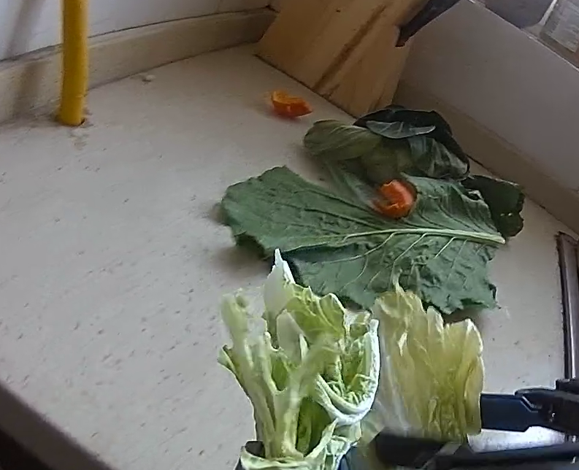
Which object has the greater depth, the pale cabbage leaf seen at column 305, row 378 or the counter seen at column 42, row 263?
the counter
which of the point at column 229, row 14 and the point at column 415, row 114 does the camera see from farther away
the point at column 229, row 14
How far away from the viewer does the point at column 175, row 395 sit?
approximately 9.0 in
So how far is the pale cabbage leaf seen at column 305, row 378 from the counter seen at column 42, row 263?
approximately 6.9 in
I want to know how far the point at column 52, row 404 is from the camera.
approximately 7.9 in
Tell me how far into the scene the point at column 516, row 314 sits, measured from the camera.
approximately 15.9 in
